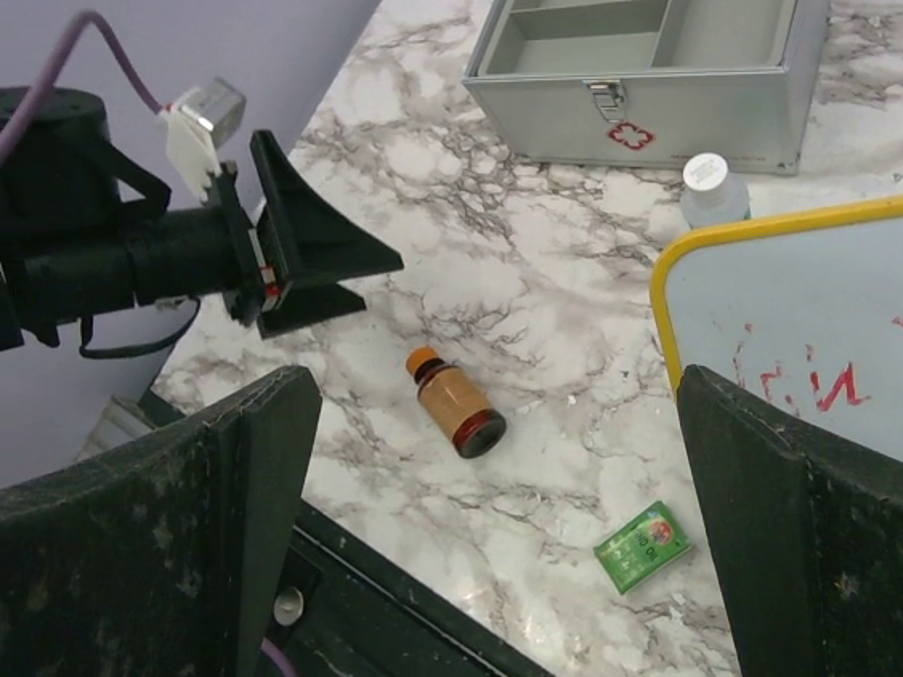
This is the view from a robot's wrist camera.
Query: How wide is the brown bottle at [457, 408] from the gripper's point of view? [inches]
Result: 1.6
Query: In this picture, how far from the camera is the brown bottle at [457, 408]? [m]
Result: 0.483
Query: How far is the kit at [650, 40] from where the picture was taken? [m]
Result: 0.497
